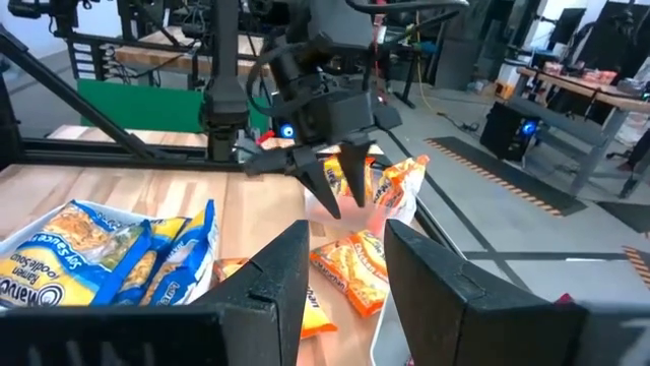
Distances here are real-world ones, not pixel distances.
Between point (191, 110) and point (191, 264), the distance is 1.4 meters.
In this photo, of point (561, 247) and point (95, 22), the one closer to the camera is point (95, 22).
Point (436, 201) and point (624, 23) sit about 2.9 meters from each other.
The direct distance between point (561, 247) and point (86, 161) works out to 2.5 meters.
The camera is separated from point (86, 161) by 0.6 meters.
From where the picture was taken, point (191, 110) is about 1.5 meters away.
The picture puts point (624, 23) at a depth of 3.3 meters.
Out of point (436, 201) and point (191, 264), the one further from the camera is point (436, 201).
